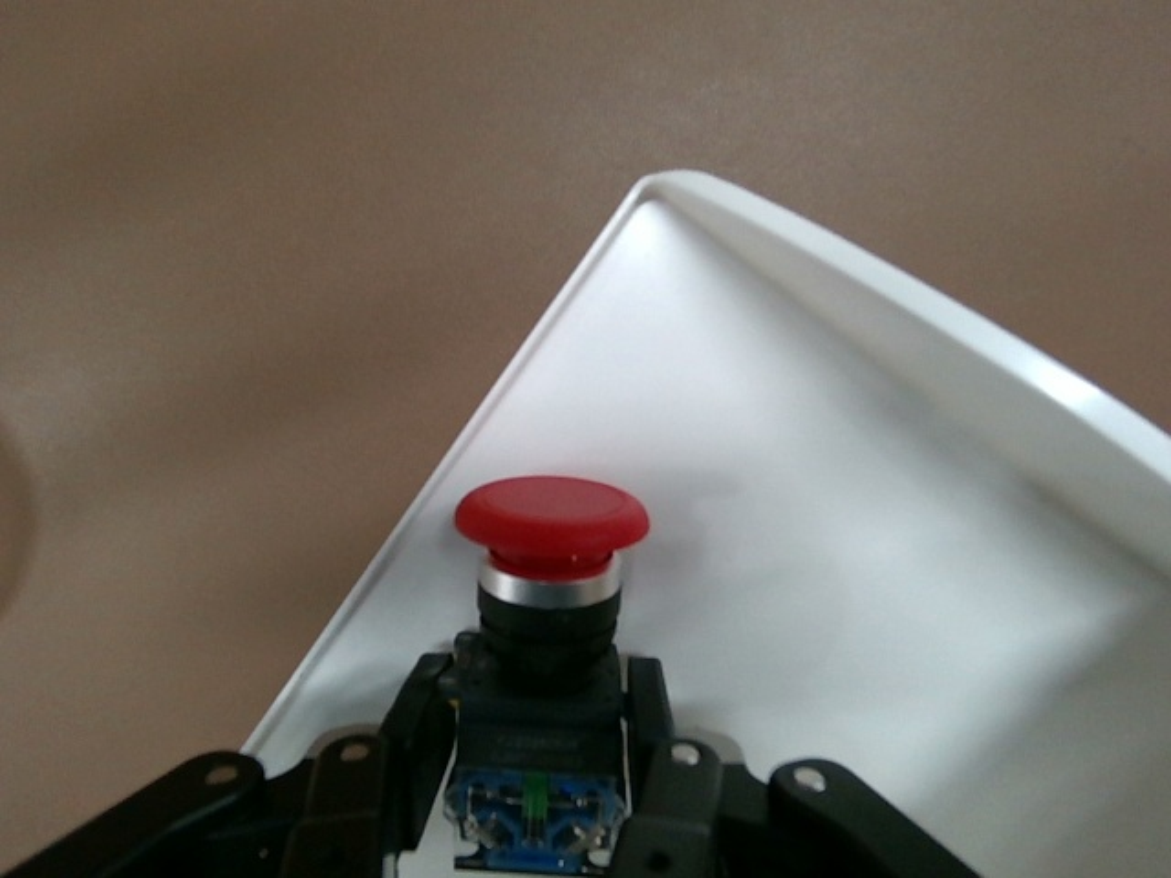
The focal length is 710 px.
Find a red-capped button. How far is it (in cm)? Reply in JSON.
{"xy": [555, 529], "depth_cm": 13.6}
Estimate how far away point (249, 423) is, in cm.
31.8
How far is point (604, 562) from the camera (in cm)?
14.3
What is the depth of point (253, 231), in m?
0.305
